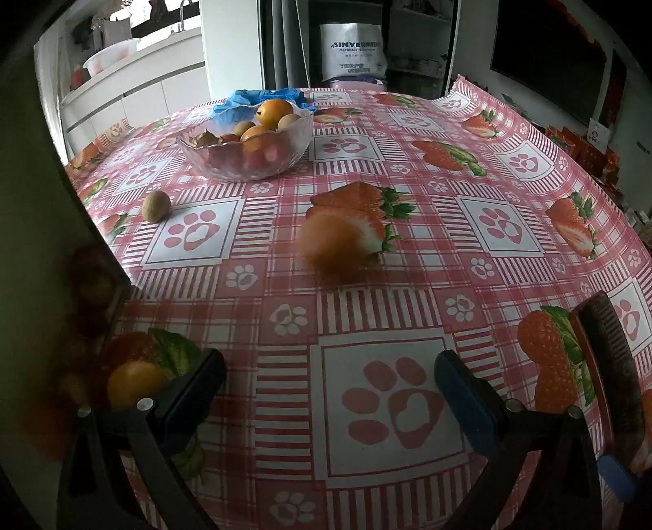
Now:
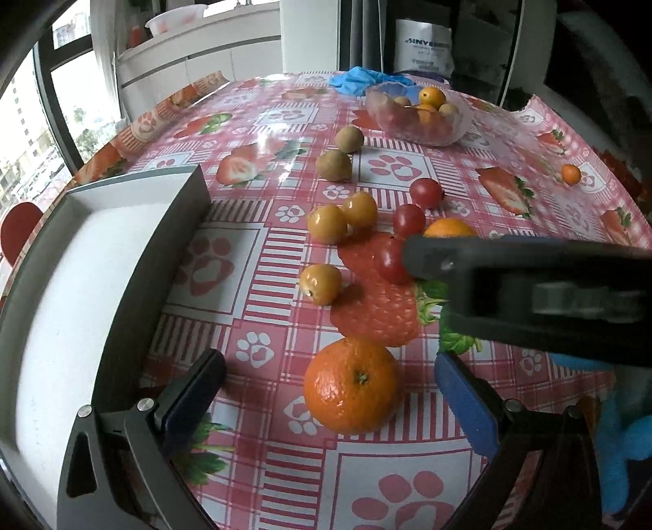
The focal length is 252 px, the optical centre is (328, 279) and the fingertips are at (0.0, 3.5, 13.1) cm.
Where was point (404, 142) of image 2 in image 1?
[227, 184]
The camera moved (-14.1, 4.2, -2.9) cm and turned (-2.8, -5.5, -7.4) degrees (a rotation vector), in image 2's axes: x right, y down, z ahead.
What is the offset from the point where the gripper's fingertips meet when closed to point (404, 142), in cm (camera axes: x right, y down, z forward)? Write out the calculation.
Same point in image 1: (227, 184)
Lens distortion: too large to triangulate
Estimated depth ≈ 23.5 cm
Right of the camera ≈ 8.2 cm
Down from the camera ≈ -14.8 cm
Offset = (right, down, depth) - fingertips = (8.2, -14.8, 23.5) - (0.0, 3.5, 13.1) = (8.2, -18.3, 10.4) cm
Between the fingers? no
